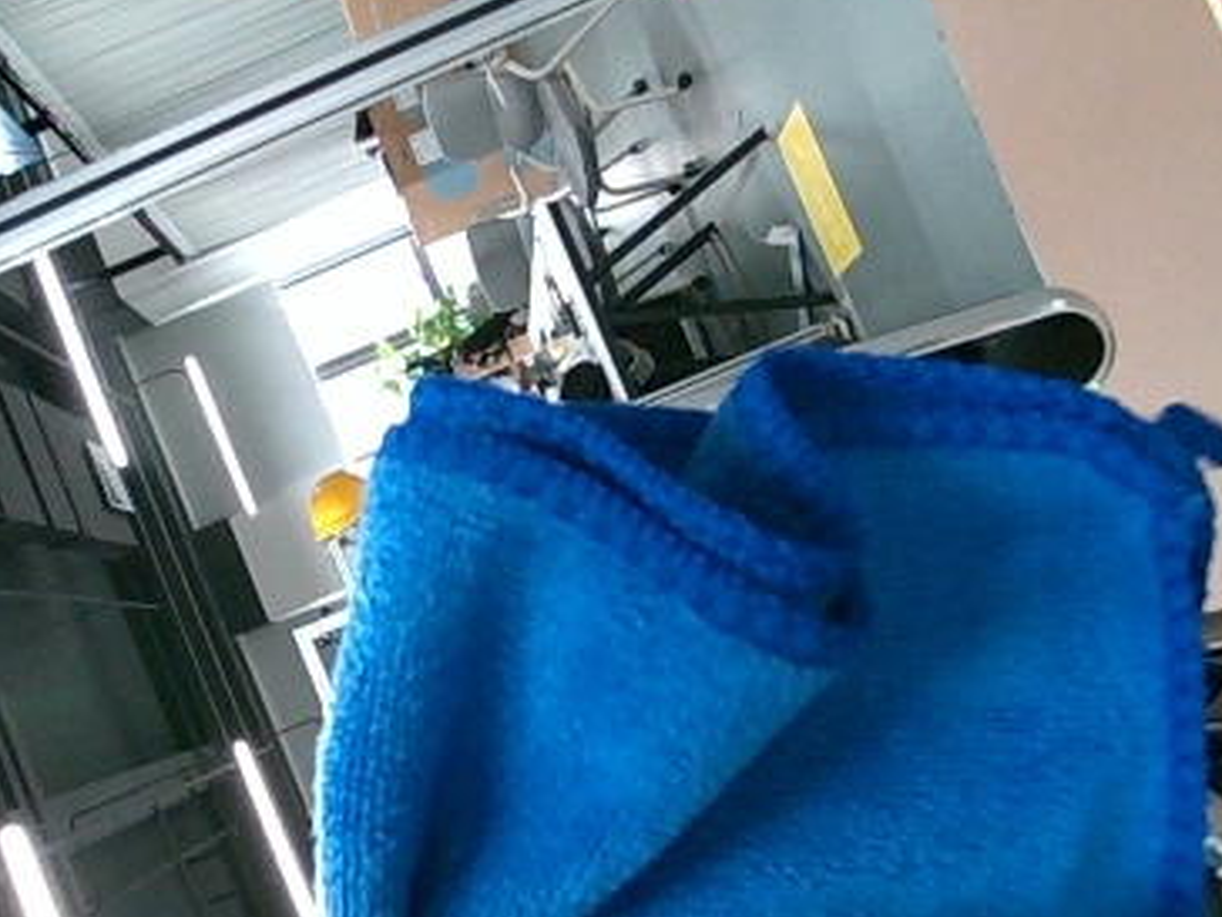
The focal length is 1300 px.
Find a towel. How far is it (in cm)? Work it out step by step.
Pixel: (767, 770)
Edge pixels: (323, 876), (1203, 876)
Size in the image = 1203 − 323 = 880 px
Actual size ≈ 10.4 cm
Depth = focal length × actual size / size in the image = 1300 × 10.4 / 880 = 15.4 cm
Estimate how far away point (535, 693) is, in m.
0.145
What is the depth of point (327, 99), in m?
1.043
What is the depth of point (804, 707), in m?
0.152
